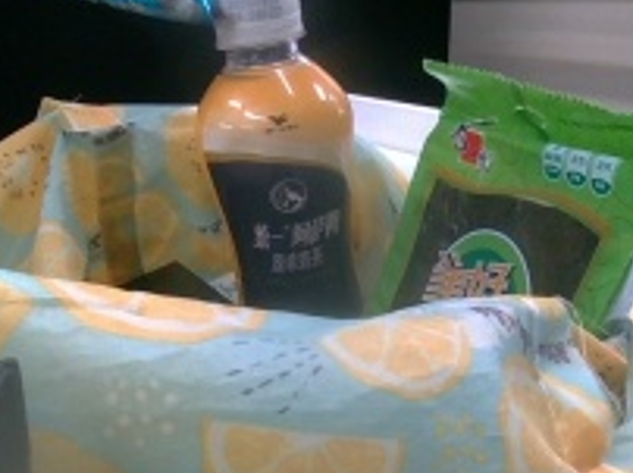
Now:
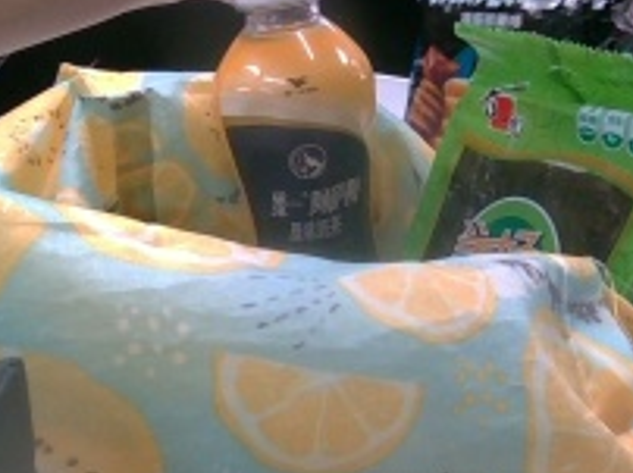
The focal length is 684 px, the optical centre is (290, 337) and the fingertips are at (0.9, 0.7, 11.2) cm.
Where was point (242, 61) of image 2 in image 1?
[224, 97]
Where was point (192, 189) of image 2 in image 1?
[174, 219]
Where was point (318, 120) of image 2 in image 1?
[298, 156]
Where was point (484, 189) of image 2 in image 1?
[456, 221]
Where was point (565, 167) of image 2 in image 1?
[534, 202]
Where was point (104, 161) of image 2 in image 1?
[87, 193]
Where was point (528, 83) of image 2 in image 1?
[495, 118]
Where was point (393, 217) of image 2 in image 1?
[372, 245]
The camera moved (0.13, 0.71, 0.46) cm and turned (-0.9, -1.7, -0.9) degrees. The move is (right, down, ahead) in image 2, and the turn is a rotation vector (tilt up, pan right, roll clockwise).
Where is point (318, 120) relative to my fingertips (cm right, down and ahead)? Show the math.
Same point in image 1: (298, 156)
Lens distortion: small
With the camera's turn undone = (298, 156) rotated by (0.9, 1.7, 0.9) degrees = (321, 145)
Shift in y = 145 - 120 = 25 px
Pixels from centre = 145 - 337 = -192 px
Depth = (focal length * move down - pixels from centre * move ahead) / shift = (684 * 0.71 - (-192) * 0.46) / 25 = (485.64 - (-88.32)) / 25 = 573.96 / 25 = 23.0 cm
Right of the camera = (x - centre x) * depth / focal length = (318 - 290) * 23.0 / 684 = 0.9 cm
Down from the camera = (y - centre y) * depth / focal length = (120 - 337) * 23.0 / 684 = -7.3 cm
From the fingertips = (right, down, depth) - fingertips = (0.9, -7.3, 23.0) - (0.9, 0.7, 11.2) = (0.0, -8.0, 11.8) cm
Between the fingers? no
